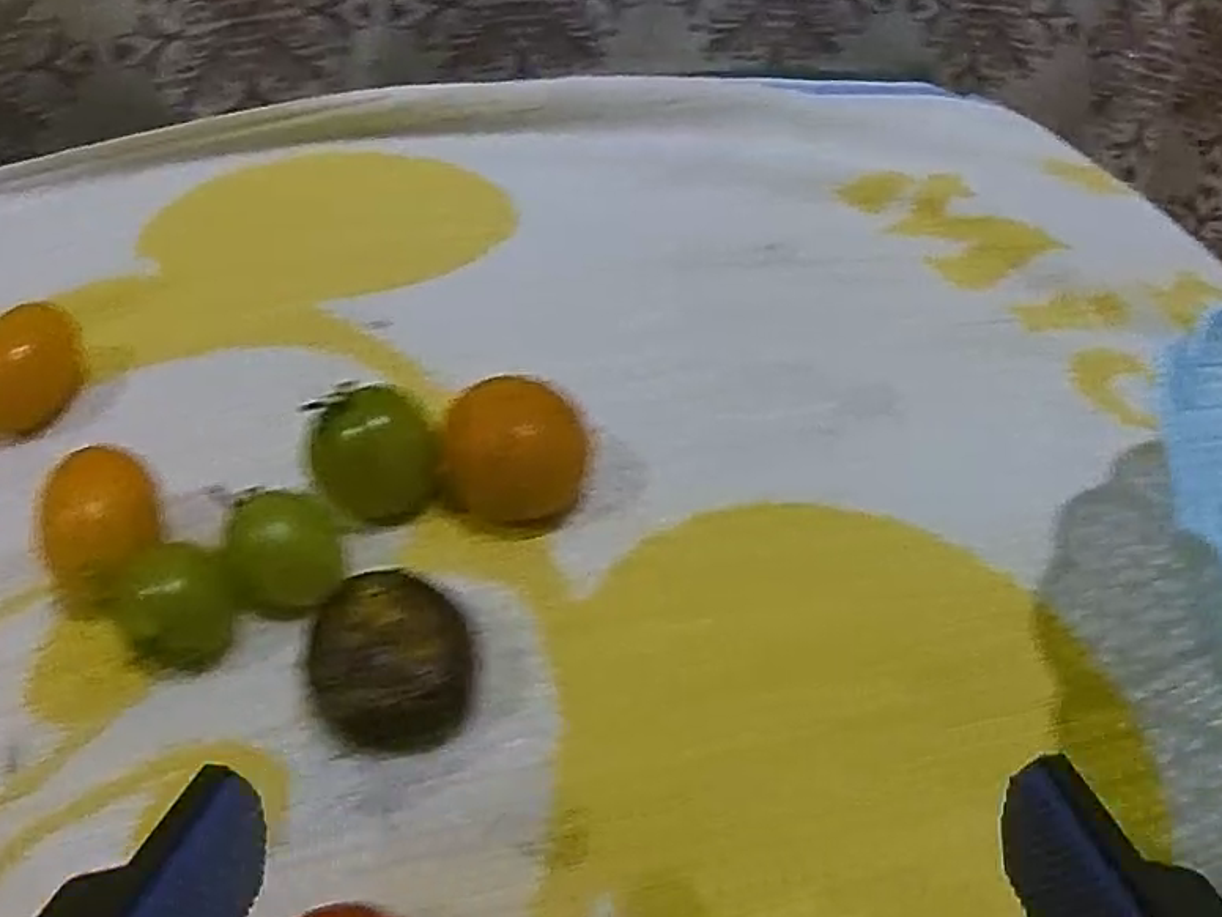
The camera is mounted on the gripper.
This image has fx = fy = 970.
[request] A tool is carried from the orange tomato near (x=25, y=366) straight over to the orange fruit near (x=515, y=445). Does it head left or right in the picture?
[reply] Right.
[request] Bucketing x into two bins where bin 0 is the right half, which does the dark round fruit near (x=392, y=651) fall in, column 1 or column 0?
[reply] Column 1.
[request] Which horizontal direction in the camera image points from the dark round fruit near (x=392, y=651) toward the orange tomato near (x=25, y=366): right or left?
[reply] Left.
[request] If a waterline drawn on the image rose steadily from its bottom edge, which of the dark round fruit near (x=392, y=651) or the orange tomato near (x=25, y=366) would it reach first?
[reply] The dark round fruit.
